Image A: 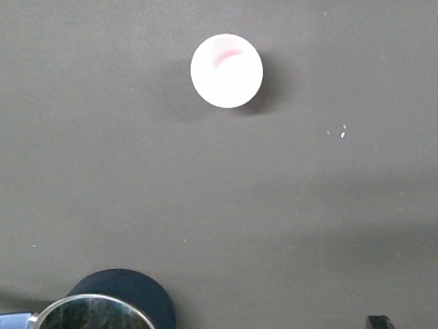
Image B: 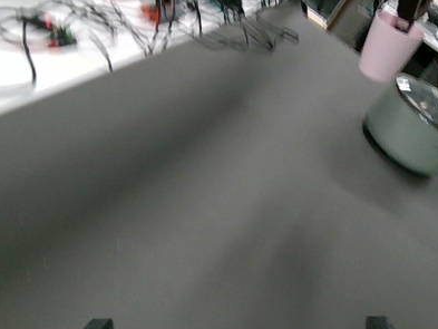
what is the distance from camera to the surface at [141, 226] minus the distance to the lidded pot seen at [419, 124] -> -0.349 meters
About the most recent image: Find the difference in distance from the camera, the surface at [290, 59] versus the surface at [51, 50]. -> 0.401 meters
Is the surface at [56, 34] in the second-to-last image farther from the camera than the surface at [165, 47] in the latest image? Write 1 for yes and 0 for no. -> 0
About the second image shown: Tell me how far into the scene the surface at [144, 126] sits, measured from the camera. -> 0.719 meters
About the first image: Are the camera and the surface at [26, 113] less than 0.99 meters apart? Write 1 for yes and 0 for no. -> 1
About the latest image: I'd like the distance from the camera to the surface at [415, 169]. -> 0.988 meters
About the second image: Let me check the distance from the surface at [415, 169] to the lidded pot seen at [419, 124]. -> 0.123 meters
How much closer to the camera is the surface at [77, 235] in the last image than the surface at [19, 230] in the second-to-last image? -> 0.094 meters
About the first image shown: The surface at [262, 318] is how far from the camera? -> 0.604 meters
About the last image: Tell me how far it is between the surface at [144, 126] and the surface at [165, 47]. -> 0.283 meters
